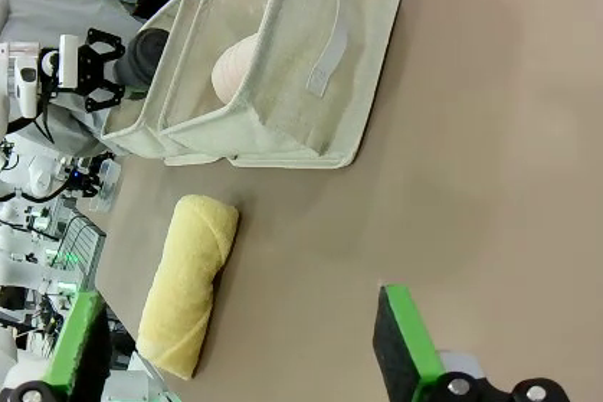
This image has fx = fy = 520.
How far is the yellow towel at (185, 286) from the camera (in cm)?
62.5
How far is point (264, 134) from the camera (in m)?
0.463
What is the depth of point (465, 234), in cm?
33.9
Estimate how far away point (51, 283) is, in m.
2.020
